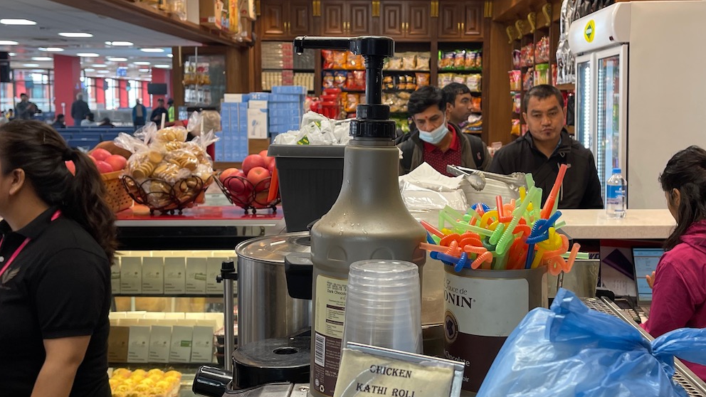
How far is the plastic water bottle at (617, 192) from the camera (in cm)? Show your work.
Edge pixels: (616, 167), (616, 218)
True span ≈ 22.8 cm
Span in the image = 218 - 167 = 51 px
Focal length ≈ 770 px
Depth = focal length · true span / span in the image = 770 · 22.8 / 51 = 344.2 cm
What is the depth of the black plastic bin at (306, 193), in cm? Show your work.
Edge pixels: (306, 144), (306, 231)
True span ≈ 18.5 cm
Span in the image = 231 - 144 = 87 px
Depth = focal length · true span / span in the image = 770 · 18.5 / 87 = 163.7 cm
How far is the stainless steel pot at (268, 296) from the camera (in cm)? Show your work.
Edge pixels: (272, 235), (274, 338)
True span ≈ 18.5 cm
Span in the image = √((274 - 272)² + (338 - 235)²) = 103 px
Depth = focal length · true span / span in the image = 770 · 18.5 / 103 = 138.3 cm
